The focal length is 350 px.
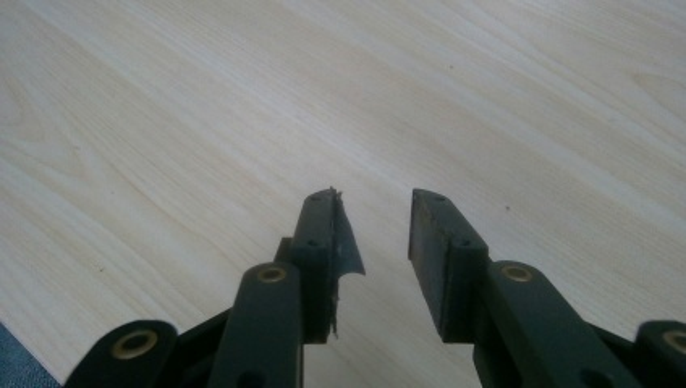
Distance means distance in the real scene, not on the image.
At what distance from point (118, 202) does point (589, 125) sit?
0.715ft

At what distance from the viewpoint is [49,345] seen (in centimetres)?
14.5

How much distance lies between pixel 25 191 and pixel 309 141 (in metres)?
0.14

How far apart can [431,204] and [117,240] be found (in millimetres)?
139

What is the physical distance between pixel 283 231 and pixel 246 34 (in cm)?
10.5

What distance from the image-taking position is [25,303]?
150 millimetres

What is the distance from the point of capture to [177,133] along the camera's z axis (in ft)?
0.55

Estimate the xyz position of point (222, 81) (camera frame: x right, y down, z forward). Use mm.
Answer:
(-59, -56, 174)

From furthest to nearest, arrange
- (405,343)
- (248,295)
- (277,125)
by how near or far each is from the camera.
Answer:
(277,125) > (405,343) > (248,295)

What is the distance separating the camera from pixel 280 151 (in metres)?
0.16

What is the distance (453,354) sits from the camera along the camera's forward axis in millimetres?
137

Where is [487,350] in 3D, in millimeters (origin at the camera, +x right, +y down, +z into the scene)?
(28, 30, 67)

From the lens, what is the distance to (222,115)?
16.9 cm

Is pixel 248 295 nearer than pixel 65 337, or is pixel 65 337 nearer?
pixel 248 295

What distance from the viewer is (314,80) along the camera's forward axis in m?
0.17

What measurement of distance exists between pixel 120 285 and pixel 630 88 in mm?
247

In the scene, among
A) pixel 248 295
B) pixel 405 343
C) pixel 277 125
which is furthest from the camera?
pixel 277 125

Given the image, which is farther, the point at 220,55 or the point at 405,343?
the point at 220,55

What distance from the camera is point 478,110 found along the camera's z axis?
0.536 feet

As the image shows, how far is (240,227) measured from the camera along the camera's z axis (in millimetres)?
154

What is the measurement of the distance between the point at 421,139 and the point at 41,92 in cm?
19.1

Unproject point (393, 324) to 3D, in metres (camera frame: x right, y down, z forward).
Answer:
(0.021, 0.053, 0.141)

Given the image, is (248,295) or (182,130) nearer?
(248,295)
